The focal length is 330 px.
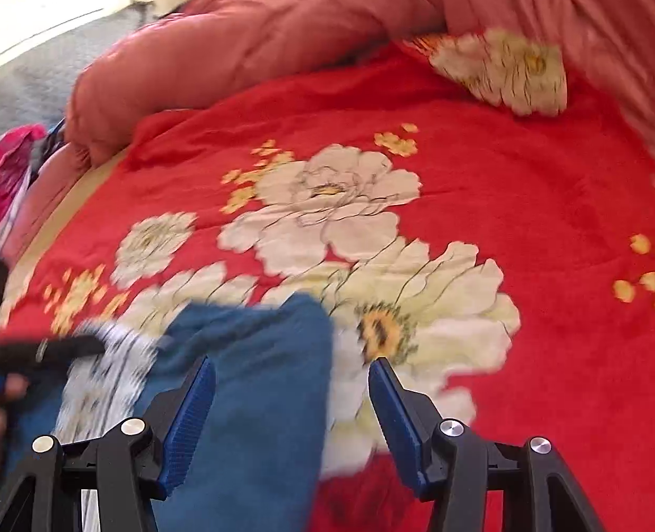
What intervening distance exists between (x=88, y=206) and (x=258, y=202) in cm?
36.0

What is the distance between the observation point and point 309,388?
145 millimetres

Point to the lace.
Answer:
(104, 368)

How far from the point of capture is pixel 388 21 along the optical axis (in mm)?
330

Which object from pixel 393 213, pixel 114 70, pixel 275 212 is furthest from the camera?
pixel 114 70

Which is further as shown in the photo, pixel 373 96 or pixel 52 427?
pixel 373 96

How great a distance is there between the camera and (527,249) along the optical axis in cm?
18.4

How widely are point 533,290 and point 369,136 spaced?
0.752ft

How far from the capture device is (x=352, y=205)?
0.835 ft

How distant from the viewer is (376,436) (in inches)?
5.22

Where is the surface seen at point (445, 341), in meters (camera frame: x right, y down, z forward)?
(0.063, 0.039, 0.159)

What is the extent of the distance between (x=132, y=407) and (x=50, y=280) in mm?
327

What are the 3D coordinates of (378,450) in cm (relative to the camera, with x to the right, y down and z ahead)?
(2.5, 8.2, 12.8)

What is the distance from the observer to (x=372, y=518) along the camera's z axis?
105 mm

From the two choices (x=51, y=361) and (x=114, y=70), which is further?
(x=114, y=70)

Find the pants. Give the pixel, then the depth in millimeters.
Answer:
(253, 358), 161 millimeters

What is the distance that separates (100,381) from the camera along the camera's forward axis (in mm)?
150

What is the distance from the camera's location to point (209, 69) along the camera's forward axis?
1.431ft

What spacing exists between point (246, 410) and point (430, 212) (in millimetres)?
180
